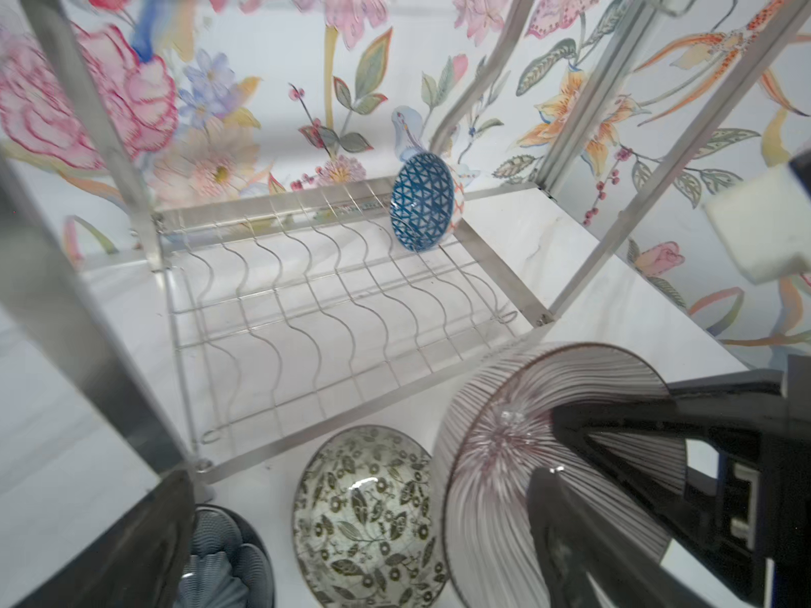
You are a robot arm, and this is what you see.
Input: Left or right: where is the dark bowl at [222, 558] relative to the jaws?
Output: Left.
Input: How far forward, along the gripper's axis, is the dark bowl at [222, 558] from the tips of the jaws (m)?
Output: 0.076 meters from the fingertips.
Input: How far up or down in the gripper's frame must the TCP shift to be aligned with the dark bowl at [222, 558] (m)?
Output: It's 0.173 meters down in the gripper's frame.
